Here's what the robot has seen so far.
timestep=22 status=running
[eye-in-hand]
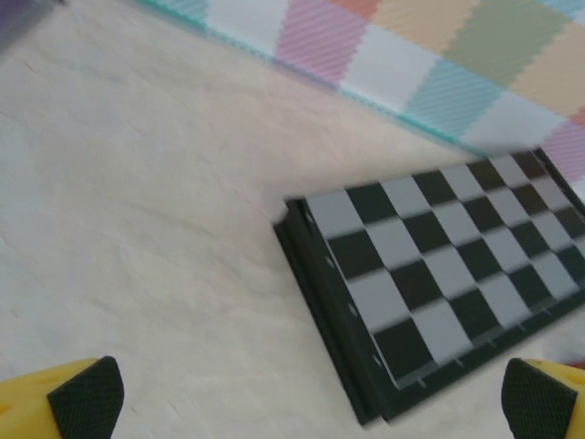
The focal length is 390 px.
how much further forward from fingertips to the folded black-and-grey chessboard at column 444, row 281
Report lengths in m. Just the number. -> 0.210
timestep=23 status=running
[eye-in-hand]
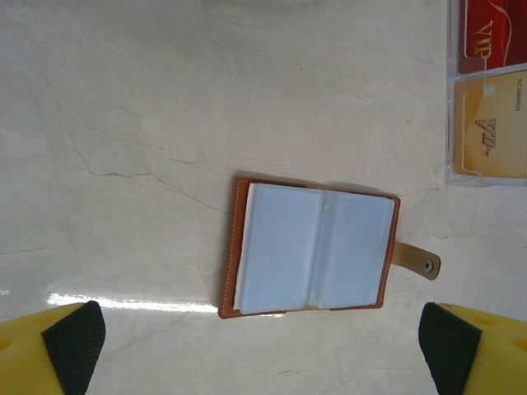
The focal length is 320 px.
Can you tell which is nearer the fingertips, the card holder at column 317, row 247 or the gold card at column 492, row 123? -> card holder
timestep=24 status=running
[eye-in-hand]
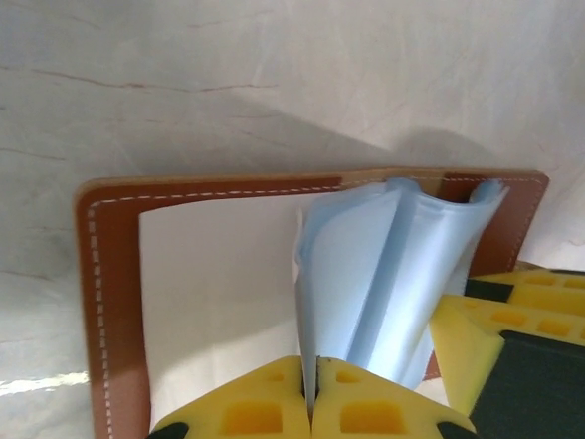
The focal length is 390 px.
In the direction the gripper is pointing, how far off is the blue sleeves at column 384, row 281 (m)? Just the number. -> 0.031
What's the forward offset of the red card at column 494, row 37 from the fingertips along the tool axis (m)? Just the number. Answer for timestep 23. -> 0.231
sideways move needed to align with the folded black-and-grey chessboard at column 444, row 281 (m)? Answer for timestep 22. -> 0.114 right
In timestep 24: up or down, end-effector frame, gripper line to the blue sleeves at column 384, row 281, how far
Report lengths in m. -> 0.008 up
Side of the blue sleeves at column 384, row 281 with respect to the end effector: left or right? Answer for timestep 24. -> right
